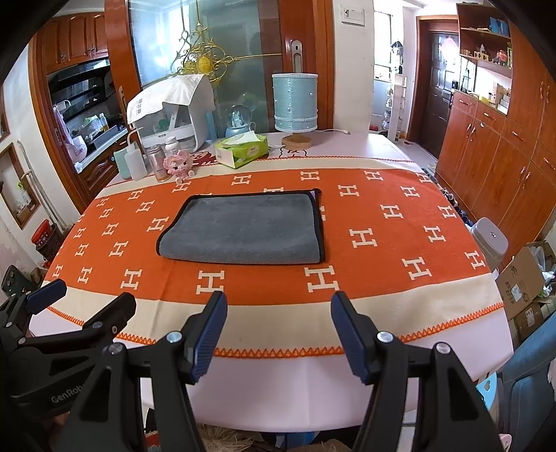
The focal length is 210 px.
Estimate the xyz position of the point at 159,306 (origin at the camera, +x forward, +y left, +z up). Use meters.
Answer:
(0.298, 0.197, -0.110)

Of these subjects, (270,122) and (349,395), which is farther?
(270,122)

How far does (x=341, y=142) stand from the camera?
682mm

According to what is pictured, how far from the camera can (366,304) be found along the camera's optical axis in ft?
0.931

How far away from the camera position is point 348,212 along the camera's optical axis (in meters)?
0.421

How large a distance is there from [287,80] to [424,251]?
1.825ft

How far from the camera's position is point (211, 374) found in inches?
9.00

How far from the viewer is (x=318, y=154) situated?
615 millimetres

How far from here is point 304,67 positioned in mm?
599

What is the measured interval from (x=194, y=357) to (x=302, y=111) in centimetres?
63.8

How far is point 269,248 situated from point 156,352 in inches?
11.08

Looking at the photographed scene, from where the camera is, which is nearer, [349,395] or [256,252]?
[349,395]

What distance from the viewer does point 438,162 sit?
1.697m

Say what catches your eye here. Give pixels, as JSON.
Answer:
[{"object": "grey stool", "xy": [490, 239]}]

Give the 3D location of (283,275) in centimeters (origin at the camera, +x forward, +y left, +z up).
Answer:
(33.1, -0.8, -5.6)

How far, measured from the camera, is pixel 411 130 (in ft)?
8.223

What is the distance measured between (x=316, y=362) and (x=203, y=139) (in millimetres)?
805

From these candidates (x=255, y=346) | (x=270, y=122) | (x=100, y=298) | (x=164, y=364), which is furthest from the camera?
(x=270, y=122)
